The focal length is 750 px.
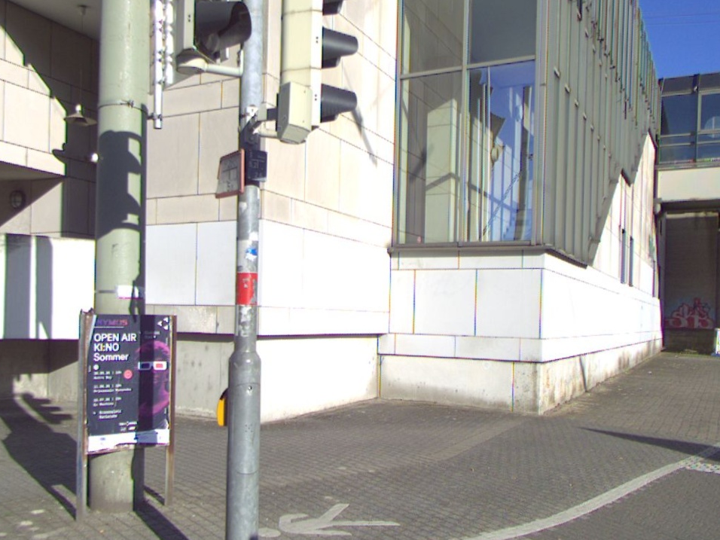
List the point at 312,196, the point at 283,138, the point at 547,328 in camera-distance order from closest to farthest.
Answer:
the point at 283,138 < the point at 312,196 < the point at 547,328

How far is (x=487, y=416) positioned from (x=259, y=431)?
3.38 meters

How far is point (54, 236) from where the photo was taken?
13.4 metres

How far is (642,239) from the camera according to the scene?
23.7 meters

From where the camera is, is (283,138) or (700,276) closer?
(283,138)

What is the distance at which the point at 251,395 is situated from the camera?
344 inches

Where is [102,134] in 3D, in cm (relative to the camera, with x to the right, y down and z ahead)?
(-170, -86, 486)

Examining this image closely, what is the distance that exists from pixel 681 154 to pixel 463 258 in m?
19.9

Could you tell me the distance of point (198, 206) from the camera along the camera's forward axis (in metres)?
9.01

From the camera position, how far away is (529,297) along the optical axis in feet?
36.5

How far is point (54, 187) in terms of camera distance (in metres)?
13.5

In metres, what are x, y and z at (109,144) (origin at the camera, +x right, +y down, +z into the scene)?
(-1.64, -0.79, 4.80)

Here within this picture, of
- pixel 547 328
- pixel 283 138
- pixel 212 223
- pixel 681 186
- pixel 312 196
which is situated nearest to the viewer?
pixel 283 138

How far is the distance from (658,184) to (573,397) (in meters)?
18.0

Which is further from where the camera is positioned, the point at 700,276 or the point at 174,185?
the point at 700,276

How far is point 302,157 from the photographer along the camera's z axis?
30.9 feet

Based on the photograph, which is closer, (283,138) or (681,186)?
(283,138)

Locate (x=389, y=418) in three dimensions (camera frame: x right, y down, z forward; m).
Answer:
(0.36, 1.78, 9.29)

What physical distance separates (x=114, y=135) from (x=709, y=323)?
3420cm

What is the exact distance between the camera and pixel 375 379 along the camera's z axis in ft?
39.0

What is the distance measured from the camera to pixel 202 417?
8723 mm

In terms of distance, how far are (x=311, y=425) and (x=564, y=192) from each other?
19.5 feet

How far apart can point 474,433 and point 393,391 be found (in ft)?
11.7
